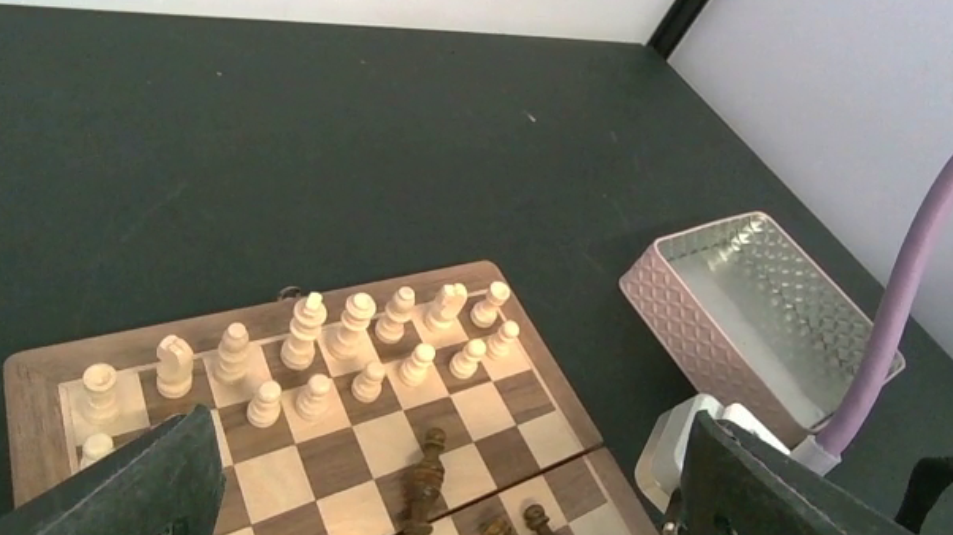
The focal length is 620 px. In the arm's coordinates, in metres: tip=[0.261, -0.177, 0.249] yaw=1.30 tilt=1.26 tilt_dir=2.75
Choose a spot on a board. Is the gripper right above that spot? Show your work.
Board: at (312, 497)
Where the gripper would land: below the picture
Offset right in the picture ≈ 0.009 m
Offset up in the picture ≈ 0.075 m
Picture right, in the arm's axes = (cos(yaw), sin(yaw)) = (cos(1.30), sin(1.30)) = (0.267, 0.964)
Picture up, in the arm's axes = (-sin(yaw), cos(yaw)) = (-0.964, 0.267)
Move = offset right · picture right + offset up · picture up = 0.009 · (0.267, 0.964) + 0.075 · (-0.964, 0.267) = (-0.070, 0.029) m
Target = tip + move = (0.261, -0.177) + (-0.070, 0.029) = (0.191, -0.148) m
Length of the move = √((-0.070)² + 0.029²) = 0.076 m
Lined up (within 0.02 m)? 0.076 ≥ 0.02, so no
